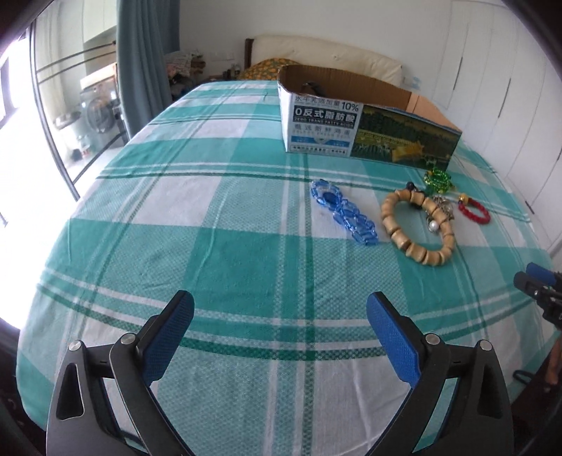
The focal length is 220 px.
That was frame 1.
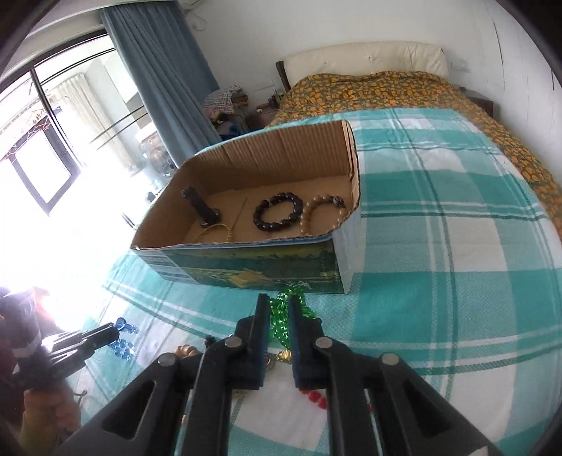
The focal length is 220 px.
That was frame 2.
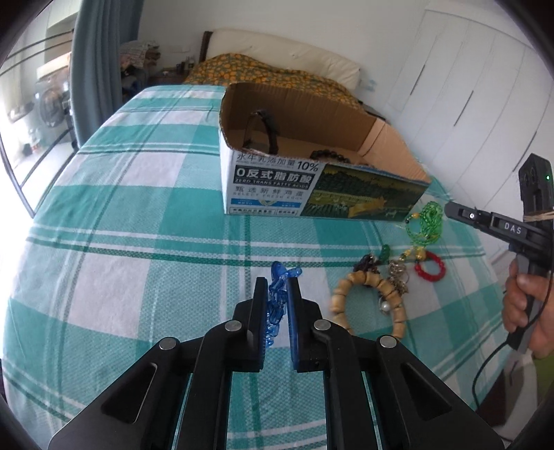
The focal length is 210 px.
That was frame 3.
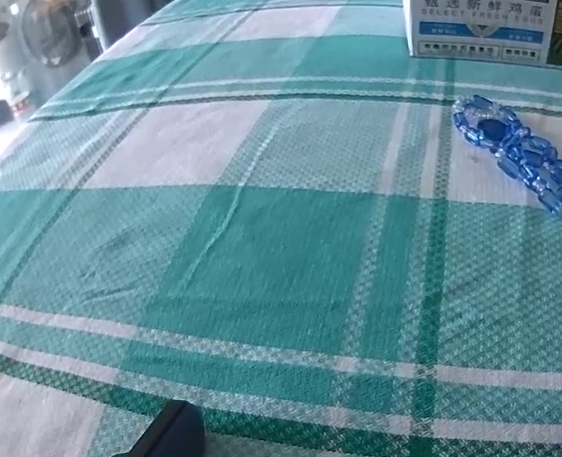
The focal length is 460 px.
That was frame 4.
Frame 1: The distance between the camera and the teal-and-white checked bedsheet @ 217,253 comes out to sixteen centimetres.
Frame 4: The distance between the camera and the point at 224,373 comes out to twelve centimetres.
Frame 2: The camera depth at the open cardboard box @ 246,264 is eighteen centimetres.
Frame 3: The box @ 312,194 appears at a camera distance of twenty-two centimetres.
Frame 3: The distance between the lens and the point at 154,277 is sixteen centimetres.
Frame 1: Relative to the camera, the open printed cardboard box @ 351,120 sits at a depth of twenty-three centimetres.
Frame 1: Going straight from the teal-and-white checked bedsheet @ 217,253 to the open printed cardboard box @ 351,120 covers twenty-one centimetres.
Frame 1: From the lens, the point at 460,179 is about twenty-eight centimetres away.
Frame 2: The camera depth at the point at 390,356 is seven centimetres.
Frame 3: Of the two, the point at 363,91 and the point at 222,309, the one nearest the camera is the point at 222,309.
